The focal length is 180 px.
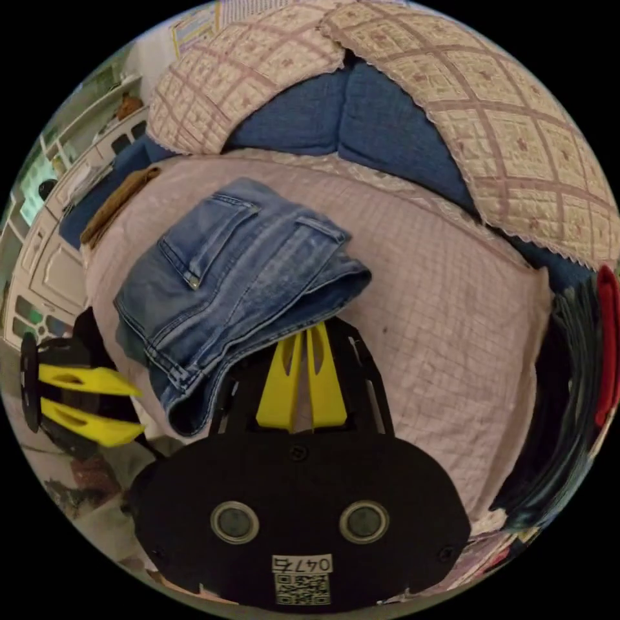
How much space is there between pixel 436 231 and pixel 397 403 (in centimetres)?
33.8

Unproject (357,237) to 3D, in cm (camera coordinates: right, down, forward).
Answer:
(7.7, -13.2, 29.6)

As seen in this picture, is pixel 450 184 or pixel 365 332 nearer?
pixel 365 332

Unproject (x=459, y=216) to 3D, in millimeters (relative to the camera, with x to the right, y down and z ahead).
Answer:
(368, -244, 328)

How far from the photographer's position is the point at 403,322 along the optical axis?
244 mm

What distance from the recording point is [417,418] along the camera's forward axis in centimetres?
19.9

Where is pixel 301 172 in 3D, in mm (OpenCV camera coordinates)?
(-31, -359, 378)

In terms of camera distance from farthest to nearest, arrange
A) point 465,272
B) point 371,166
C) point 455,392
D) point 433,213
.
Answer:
point 371,166 > point 433,213 > point 465,272 > point 455,392

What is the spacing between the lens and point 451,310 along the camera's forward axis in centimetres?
24.8

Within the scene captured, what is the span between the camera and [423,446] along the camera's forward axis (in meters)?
0.183

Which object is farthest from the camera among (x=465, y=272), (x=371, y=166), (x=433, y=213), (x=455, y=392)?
(x=371, y=166)

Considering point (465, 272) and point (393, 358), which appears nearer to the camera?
point (393, 358)

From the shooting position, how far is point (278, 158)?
0.427m

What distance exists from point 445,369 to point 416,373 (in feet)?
0.173

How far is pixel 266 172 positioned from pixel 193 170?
319mm

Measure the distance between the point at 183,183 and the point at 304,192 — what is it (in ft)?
1.367

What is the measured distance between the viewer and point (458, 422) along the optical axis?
0.190m

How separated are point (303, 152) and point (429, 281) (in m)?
0.514

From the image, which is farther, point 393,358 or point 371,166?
point 371,166

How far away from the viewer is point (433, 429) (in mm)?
191

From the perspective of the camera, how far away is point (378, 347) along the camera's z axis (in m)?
0.235

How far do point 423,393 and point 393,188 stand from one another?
17.54 inches

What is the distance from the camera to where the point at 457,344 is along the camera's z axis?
230 millimetres
